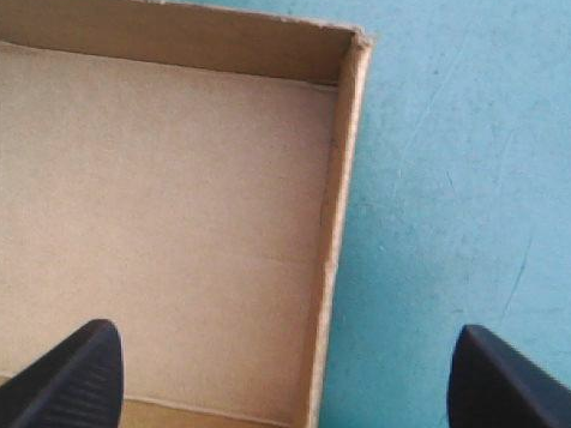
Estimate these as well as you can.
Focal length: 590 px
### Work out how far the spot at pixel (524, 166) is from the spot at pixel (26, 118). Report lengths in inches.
10.0

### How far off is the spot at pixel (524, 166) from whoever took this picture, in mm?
292

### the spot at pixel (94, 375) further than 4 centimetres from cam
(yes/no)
yes

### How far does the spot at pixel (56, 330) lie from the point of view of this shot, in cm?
30.8

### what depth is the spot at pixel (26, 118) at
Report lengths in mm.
310

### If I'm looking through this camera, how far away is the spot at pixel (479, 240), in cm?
29.3

